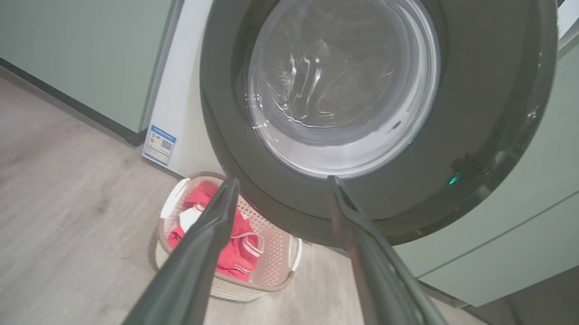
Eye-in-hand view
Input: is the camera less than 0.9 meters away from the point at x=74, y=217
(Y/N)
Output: Y
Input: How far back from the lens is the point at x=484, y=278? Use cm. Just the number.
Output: 82.0
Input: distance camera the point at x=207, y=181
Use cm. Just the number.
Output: 55.4
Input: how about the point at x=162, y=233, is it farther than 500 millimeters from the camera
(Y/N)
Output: N
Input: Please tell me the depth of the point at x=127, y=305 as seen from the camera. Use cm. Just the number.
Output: 40.9
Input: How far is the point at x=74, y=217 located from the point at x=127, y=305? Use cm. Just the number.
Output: 22.8
